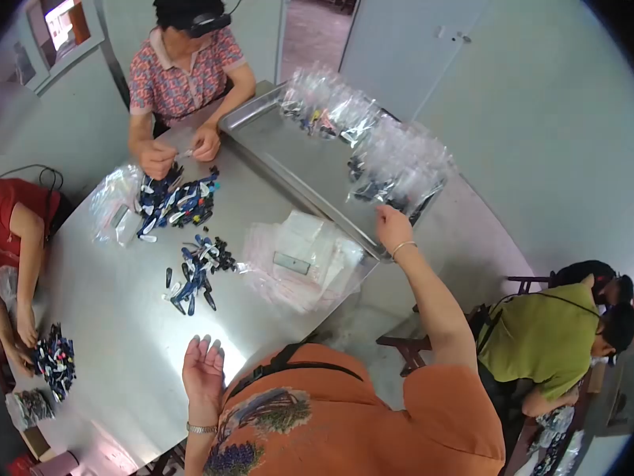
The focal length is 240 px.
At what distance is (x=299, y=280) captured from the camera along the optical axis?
0.490 m

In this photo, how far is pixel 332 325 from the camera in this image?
1.216 metres

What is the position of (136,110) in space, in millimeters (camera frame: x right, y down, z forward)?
(-536, -397, 503)

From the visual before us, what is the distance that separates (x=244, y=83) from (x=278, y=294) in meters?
0.619

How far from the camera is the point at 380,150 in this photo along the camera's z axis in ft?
1.959

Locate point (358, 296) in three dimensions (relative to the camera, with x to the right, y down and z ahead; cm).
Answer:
(23.4, 32.9, 132.8)

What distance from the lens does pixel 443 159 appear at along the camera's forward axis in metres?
0.605

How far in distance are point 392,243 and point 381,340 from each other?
950mm

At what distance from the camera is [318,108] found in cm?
63.0

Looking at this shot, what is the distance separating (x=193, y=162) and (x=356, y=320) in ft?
3.592

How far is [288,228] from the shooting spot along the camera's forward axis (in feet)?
1.735

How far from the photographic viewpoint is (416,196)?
1.960 ft

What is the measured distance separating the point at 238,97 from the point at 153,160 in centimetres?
33.1

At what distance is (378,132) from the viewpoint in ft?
2.026

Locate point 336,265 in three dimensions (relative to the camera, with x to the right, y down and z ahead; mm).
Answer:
(40, 58, 510)

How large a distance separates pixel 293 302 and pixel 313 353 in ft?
0.381

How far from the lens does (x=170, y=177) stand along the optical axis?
0.537 m
